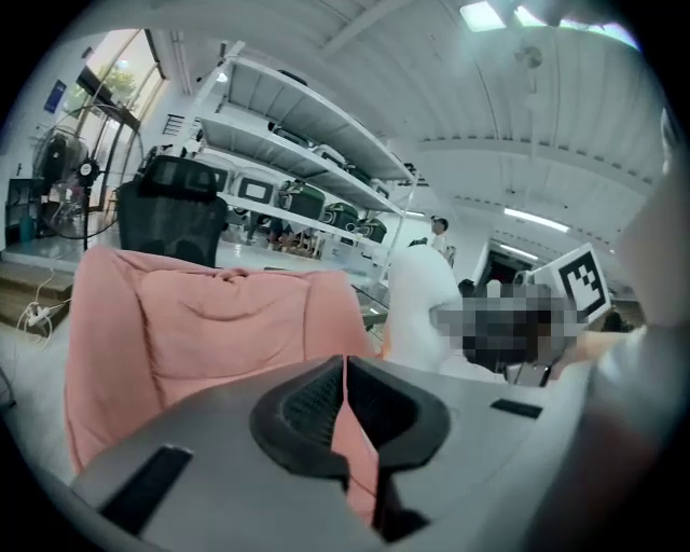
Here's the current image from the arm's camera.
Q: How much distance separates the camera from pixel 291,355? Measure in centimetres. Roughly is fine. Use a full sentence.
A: The distance from the camera to pixel 291,355 comes out to 39 centimetres.
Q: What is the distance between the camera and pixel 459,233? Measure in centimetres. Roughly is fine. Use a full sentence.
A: The estimated depth of pixel 459,233 from the camera is 435 centimetres.
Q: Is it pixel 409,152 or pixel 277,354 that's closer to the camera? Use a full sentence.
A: Comparing how far pixel 409,152 and pixel 277,354 are from the camera, the nearer is pixel 277,354.
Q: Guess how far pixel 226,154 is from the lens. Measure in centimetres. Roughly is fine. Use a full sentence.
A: The depth of pixel 226,154 is 101 centimetres.
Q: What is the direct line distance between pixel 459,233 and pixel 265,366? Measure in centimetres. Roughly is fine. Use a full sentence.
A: The 3D distance between pixel 459,233 and pixel 265,366 comes to 569 centimetres.
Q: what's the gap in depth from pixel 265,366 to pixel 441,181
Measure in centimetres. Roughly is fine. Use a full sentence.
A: The depth of pixel 441,181 minus the depth of pixel 265,366 comes out to 266 centimetres.
